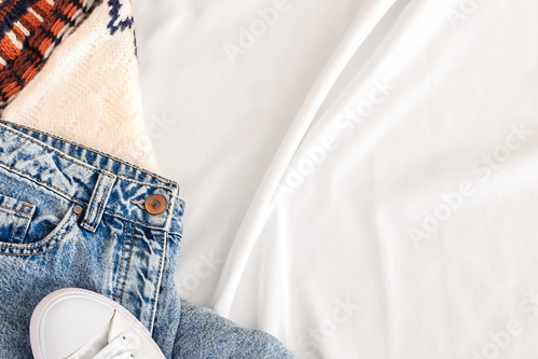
Between the sneaker toe cap located at (71, 322) and the denim pocket located at (2, 211), how far is it? Measure in m.

0.111

What's the distance from my viewpoint to the sneaker toe cap located at (71, 322)? Measure in m.

0.753

What is the true 3D distance from the point at (499, 138) to the point at (93, 239)? Measure in m.

0.378

i need the depth for the denim pocket located at (2, 211)
Measure in m.

0.772

How far off is the point at (192, 329) from whoever took this picture? Measure in m.

0.795

How far away does the point at (70, 156) sit from the point where this was shot? Measure in m.

0.783

